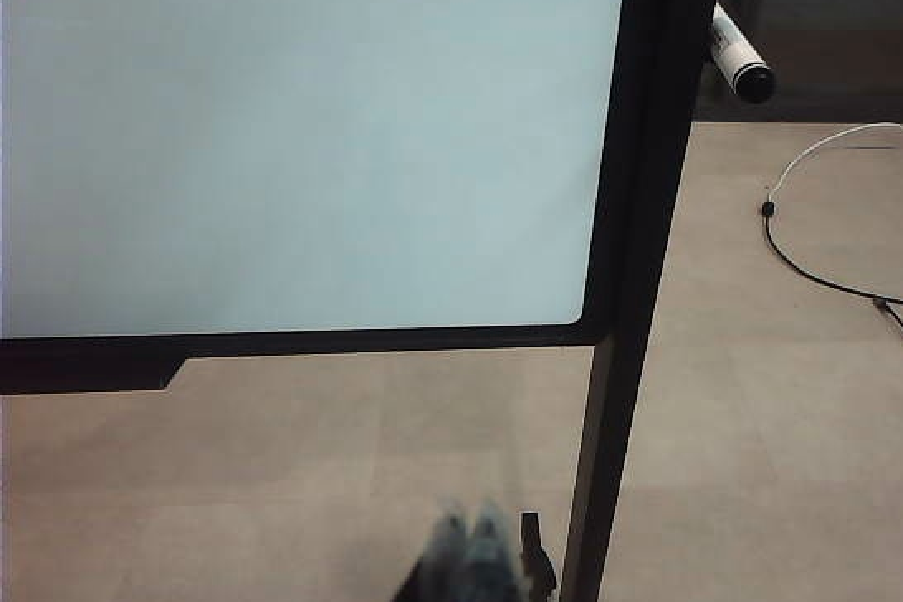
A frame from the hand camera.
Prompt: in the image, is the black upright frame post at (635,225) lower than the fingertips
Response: no

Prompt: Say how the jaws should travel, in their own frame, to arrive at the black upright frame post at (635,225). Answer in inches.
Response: right: 2.0 inches, down: 4.2 inches, forward: 10.2 inches

